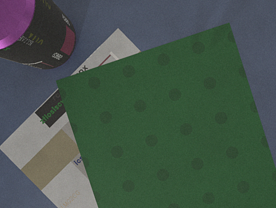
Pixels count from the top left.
Prompt: I wonder if the can @ (x=34, y=32) is further away from the camera than the spot at (x=225, y=41).
[1] Yes
[2] No
Response: 2

Prompt: Which one is less deep in the scene, the spot at (x=65, y=29) or the spot at (x=36, y=119)?
[1] the spot at (x=36, y=119)
[2] the spot at (x=65, y=29)
Response: 2

Prompt: camera to the spot at (x=265, y=115) distance pls
[1] 510mm
[2] 137mm
[3] 265mm
Response: 3

Prompt: What distance separates the spot at (x=36, y=119) from the can @ (x=34, y=32)?
[1] 130mm
[2] 60mm
[3] 28mm
Response: 1

Prompt: Estimate depth: the spot at (x=167, y=110).
[1] 128mm
[2] 551mm
[3] 266mm
Response: 3

Prompt: Estimate the camera's range to the spot at (x=81, y=5).
[1] 552mm
[2] 265mm
[3] 1150mm
[4] 2393mm
Response: 2

